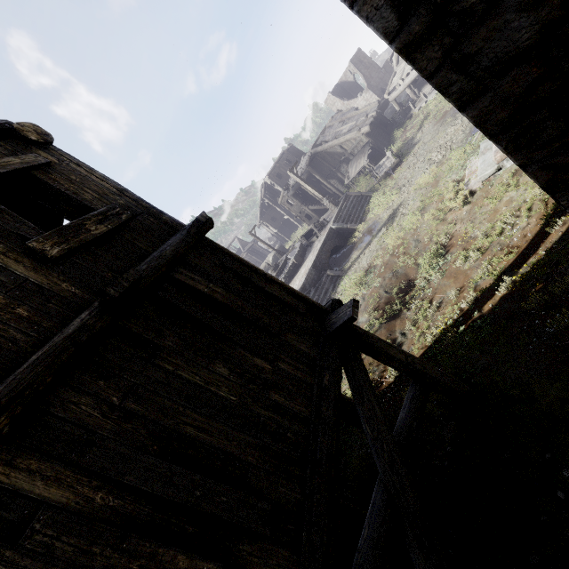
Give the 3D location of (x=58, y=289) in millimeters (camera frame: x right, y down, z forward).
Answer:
(-2304, 50, 2896)

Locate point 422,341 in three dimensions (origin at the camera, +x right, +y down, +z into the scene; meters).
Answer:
(4.35, 1.80, 8.95)

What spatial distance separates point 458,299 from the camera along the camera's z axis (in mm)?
8719

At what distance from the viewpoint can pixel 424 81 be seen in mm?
24453

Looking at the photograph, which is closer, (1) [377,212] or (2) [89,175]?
(2) [89,175]

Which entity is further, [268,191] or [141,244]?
[268,191]

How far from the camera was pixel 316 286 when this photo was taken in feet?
57.6

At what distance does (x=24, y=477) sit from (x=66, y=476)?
0.78 ft

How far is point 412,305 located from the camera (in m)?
10.6

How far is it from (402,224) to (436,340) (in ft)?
25.1

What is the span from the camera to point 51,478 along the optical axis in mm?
1989

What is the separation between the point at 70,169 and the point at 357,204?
65.0 feet

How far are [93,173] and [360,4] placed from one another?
4121 mm

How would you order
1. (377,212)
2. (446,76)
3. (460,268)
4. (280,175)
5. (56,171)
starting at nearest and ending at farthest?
(446,76)
(56,171)
(460,268)
(377,212)
(280,175)

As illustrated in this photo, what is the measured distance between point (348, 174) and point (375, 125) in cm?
516

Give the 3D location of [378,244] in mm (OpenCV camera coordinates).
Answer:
(4971, -2144, 15078)

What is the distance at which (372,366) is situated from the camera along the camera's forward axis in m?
10.0

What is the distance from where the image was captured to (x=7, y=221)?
3.04 m

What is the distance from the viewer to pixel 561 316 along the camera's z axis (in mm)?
5535

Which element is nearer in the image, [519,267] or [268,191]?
[519,267]

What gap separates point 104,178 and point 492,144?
13.1m

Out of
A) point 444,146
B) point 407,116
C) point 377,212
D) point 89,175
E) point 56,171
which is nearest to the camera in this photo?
point 56,171

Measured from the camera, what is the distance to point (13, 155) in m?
3.70
